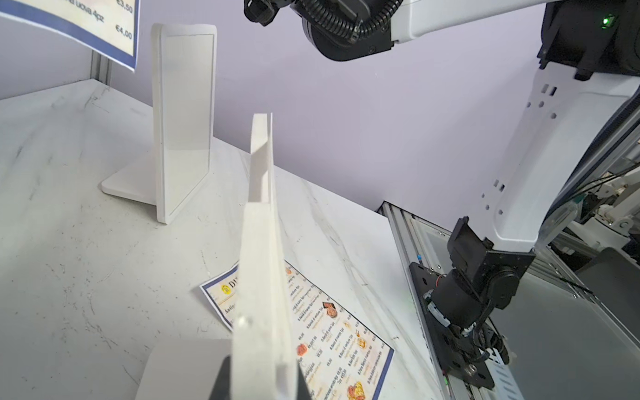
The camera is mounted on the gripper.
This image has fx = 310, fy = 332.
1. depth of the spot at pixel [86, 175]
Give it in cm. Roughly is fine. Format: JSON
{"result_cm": 38}
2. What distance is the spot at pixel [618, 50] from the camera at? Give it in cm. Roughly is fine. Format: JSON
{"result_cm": 31}
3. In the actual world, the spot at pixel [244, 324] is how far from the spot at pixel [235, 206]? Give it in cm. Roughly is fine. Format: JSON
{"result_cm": 44}
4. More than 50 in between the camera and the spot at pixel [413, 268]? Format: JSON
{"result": false}
